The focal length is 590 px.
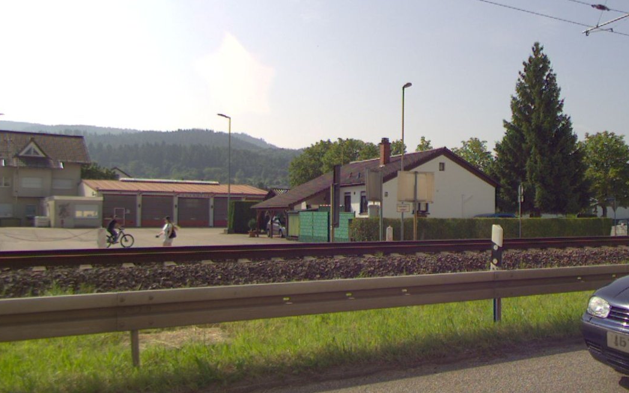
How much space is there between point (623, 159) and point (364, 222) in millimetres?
29376

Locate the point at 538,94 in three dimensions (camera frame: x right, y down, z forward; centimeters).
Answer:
(1617, -706, 4119)

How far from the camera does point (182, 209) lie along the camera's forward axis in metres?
76.0

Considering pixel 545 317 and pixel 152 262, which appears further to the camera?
pixel 152 262

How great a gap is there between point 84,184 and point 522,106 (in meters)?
53.5

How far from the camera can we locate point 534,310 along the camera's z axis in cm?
703

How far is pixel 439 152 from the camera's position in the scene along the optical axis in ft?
125

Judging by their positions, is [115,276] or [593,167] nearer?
[115,276]

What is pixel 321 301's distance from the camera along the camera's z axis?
226 inches

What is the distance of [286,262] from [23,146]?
75976 millimetres

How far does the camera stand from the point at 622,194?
4818cm

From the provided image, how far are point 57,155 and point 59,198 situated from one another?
1492 centimetres

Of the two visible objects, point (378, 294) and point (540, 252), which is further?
point (540, 252)

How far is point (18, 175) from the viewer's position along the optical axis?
76111 millimetres

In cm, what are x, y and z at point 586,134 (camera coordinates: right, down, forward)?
(2358, -512, 4898)

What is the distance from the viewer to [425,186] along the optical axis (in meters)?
17.7

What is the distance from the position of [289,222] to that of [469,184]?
12.3m

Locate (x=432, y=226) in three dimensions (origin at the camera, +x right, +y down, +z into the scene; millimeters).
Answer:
(6043, 1498, 29789)

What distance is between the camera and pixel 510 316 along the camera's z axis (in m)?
6.69

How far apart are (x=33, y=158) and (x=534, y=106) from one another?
61.0 m

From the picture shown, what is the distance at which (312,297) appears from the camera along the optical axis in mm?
5763

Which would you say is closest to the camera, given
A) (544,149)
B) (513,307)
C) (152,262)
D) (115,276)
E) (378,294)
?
(378,294)

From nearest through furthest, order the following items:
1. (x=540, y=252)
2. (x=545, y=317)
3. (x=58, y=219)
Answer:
(x=545, y=317) < (x=540, y=252) < (x=58, y=219)
